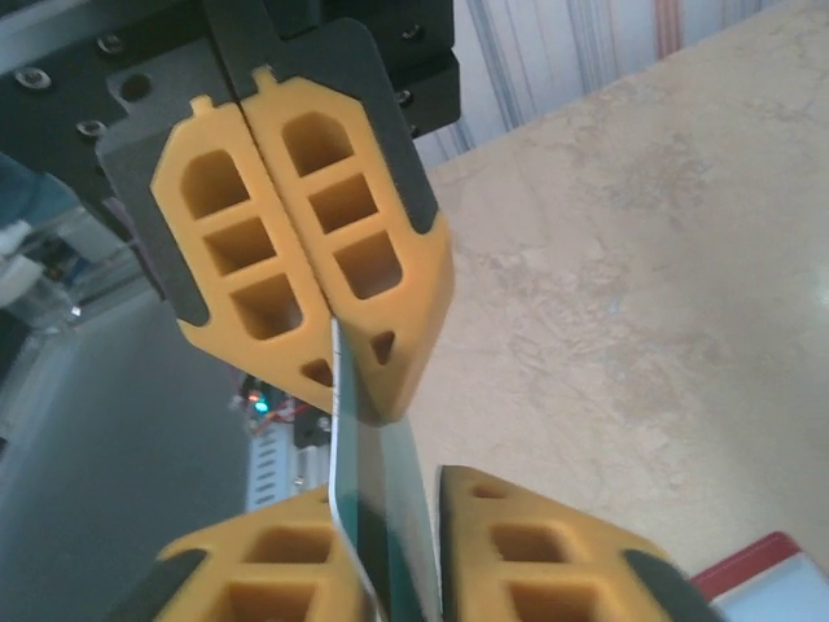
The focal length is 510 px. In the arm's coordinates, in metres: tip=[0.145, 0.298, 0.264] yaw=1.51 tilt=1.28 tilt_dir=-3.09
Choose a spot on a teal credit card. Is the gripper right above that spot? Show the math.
Teal credit card: at (376, 482)
Where the gripper would land: (415, 491)
Offset right in the image ≈ 0.001 m
Offset up in the image ≈ -0.008 m
Image right, in the arm's axes = (cos(yaw), sin(yaw)) = (cos(1.51), sin(1.51)) = (0.061, 0.998)
Image up, in the arm's axes = (-sin(yaw), cos(yaw)) = (-0.998, 0.061)
Move = offset right * image right + offset up * image up = 0.001 * (0.061, 0.998) + (-0.008) * (-0.998, 0.061) = (0.008, 0.001) m
Goal = tip + move = (0.145, 0.298) + (0.008, 0.001) = (0.153, 0.299) m
Length of the move = sqrt(0.008^2 + 0.001^2) = 0.008 m
Lined up (within 0.02 m)? 0.008 < 0.02, so yes
